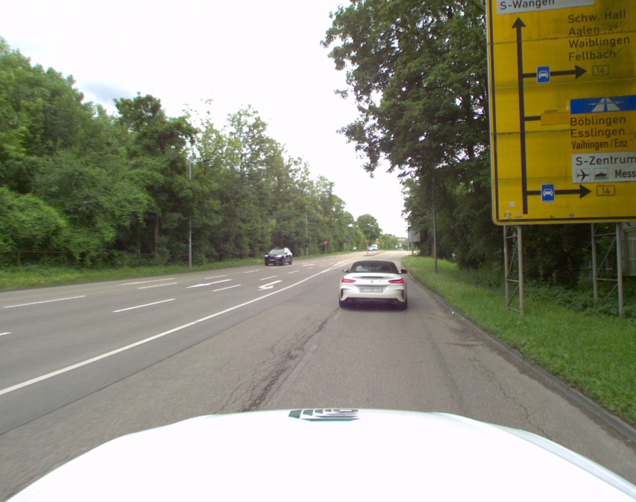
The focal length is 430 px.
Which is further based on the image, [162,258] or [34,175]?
[162,258]

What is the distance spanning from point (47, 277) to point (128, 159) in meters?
9.60

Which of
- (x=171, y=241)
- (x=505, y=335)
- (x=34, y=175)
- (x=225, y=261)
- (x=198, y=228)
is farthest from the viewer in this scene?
(x=225, y=261)

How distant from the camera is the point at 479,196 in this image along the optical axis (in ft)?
58.6

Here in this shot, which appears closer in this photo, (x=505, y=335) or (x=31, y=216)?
(x=505, y=335)

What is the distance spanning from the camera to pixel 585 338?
591 centimetres

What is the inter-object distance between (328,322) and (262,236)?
41.2 m

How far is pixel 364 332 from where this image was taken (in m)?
8.17

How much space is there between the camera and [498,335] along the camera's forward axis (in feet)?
23.7

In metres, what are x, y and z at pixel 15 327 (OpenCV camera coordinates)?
(-5.89, 1.47, 8.31)

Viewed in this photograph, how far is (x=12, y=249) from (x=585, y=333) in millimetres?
20642

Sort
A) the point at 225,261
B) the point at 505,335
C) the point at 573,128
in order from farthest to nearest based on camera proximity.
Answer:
the point at 225,261 → the point at 573,128 → the point at 505,335

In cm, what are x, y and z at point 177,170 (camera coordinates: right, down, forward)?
(-873, -496, 2638)

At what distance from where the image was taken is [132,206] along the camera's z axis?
77.2ft

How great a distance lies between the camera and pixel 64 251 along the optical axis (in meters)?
20.5

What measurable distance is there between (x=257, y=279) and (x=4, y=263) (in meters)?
11.2

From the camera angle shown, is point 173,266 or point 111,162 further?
point 173,266

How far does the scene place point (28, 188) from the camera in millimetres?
21438

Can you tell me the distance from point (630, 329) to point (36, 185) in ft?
79.3

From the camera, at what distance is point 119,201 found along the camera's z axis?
23067 mm

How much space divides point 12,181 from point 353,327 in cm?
2156

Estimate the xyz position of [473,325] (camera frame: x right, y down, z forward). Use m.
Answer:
(3.20, 1.51, 8.79)

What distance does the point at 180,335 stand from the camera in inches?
307
